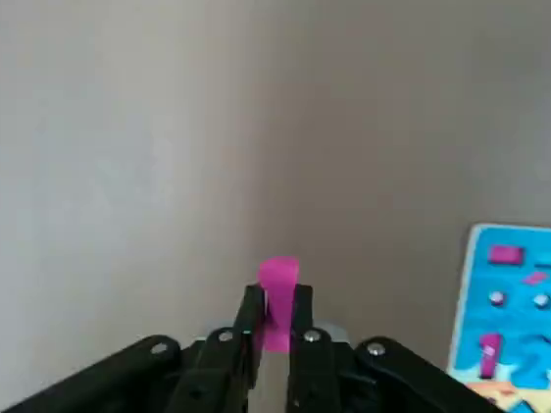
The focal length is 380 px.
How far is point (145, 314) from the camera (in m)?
0.272
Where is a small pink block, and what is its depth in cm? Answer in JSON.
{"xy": [502, 255], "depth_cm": 26.0}
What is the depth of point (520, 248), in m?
0.260
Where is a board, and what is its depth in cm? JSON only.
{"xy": [532, 335], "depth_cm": 27.1}
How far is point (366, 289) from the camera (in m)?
0.270
